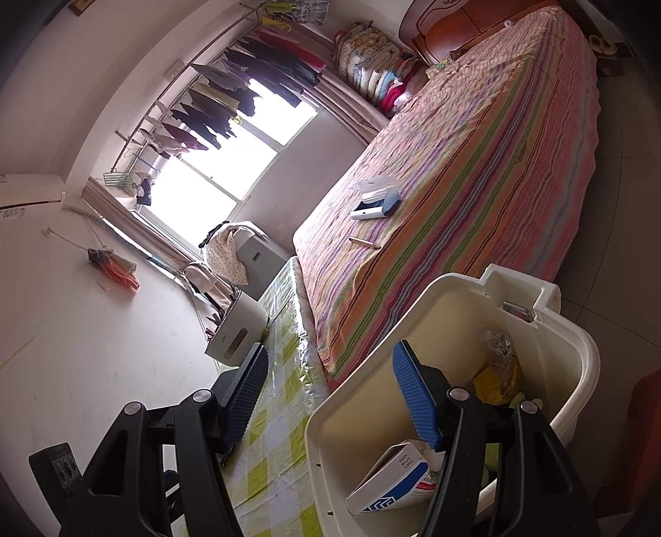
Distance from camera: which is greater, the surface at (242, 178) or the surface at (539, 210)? The surface at (242, 178).
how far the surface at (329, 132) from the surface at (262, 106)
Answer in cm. 88 centimeters.
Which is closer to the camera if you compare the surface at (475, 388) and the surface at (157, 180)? The surface at (475, 388).
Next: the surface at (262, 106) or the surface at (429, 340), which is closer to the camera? The surface at (429, 340).
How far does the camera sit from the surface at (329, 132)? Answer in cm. 261 centimeters.
